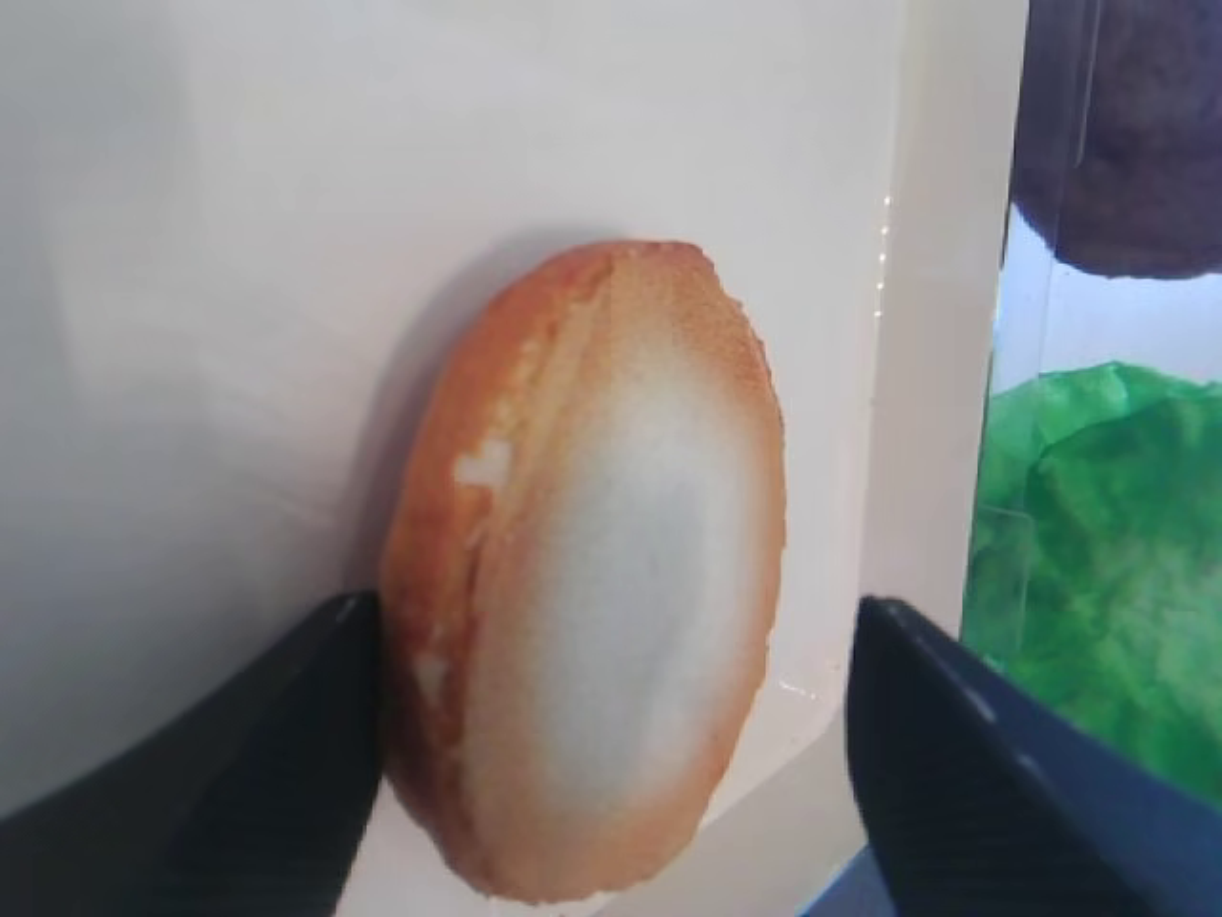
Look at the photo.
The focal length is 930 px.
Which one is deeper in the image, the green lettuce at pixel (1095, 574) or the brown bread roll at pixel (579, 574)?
green lettuce
